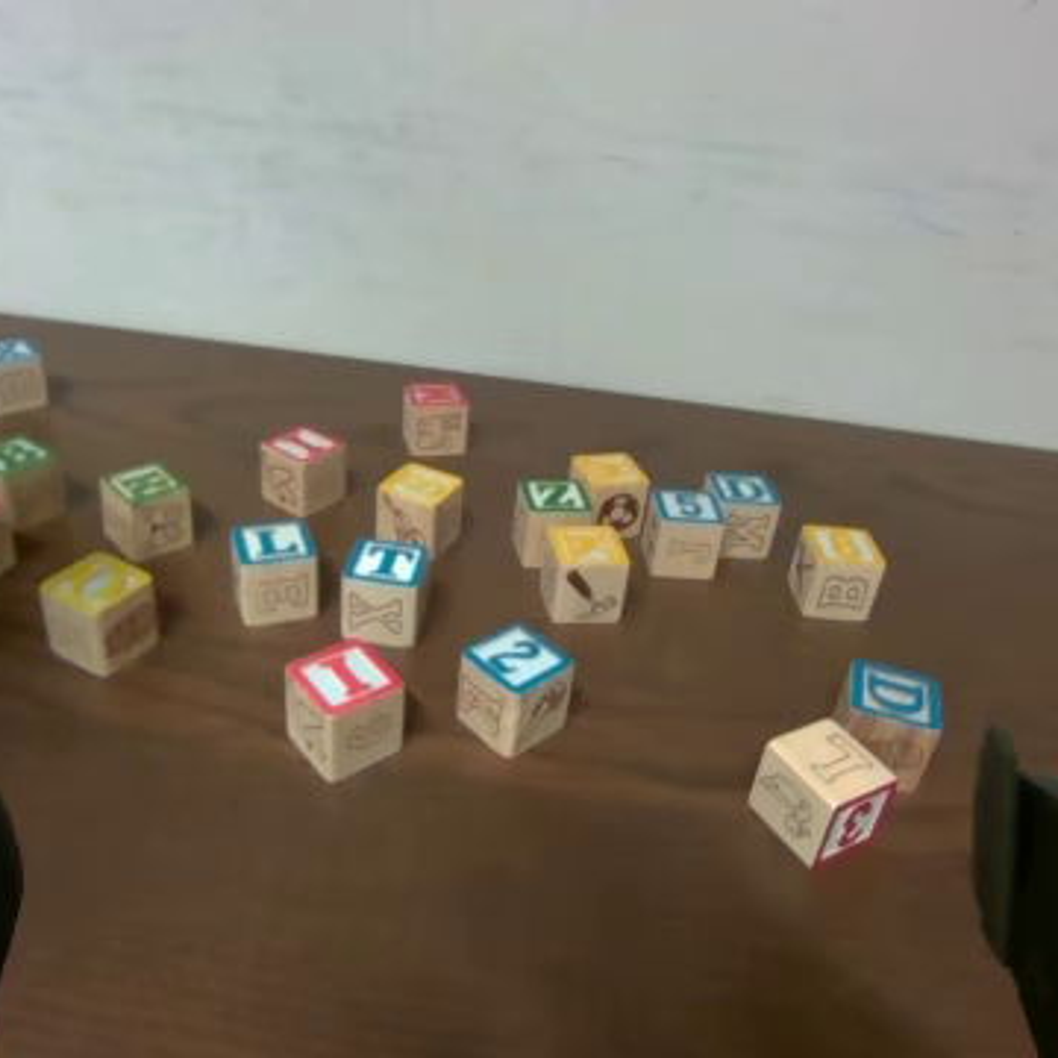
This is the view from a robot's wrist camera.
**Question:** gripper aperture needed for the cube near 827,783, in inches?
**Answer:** It measures about 1.7 inches.

